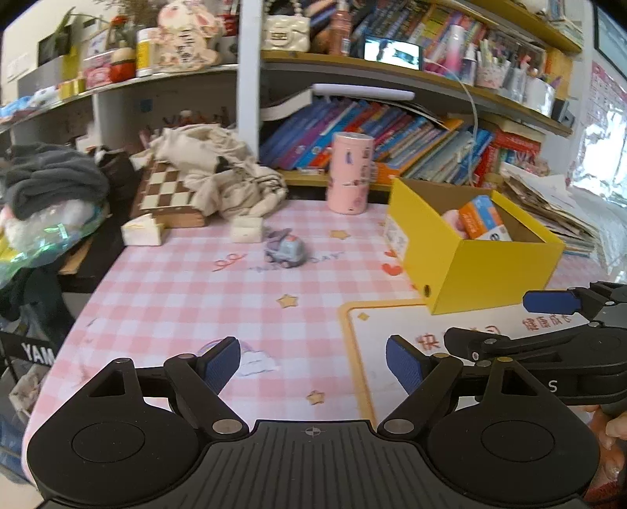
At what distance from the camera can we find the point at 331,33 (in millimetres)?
476

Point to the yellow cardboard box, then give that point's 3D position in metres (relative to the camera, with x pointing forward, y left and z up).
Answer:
(490, 270), at (0.340, -0.234, 0.000)

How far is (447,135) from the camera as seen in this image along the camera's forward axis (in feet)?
2.176

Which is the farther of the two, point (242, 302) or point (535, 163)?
point (535, 163)

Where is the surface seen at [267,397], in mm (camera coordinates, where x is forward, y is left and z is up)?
(264, 46, -124)

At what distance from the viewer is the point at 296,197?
677mm

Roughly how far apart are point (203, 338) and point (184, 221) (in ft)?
0.924

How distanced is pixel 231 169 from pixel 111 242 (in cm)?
26.5

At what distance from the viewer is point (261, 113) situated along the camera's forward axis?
570 millimetres

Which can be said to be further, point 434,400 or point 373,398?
point 373,398

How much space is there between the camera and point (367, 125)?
652 millimetres

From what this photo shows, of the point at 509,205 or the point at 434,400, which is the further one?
the point at 509,205

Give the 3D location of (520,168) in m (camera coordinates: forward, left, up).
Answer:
(0.688, -0.626, 0.310)

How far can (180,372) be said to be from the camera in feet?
0.270

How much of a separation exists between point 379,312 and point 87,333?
1.288 feet

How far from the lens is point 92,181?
399 mm

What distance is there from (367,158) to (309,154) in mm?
191

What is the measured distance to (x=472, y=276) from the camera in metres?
0.341
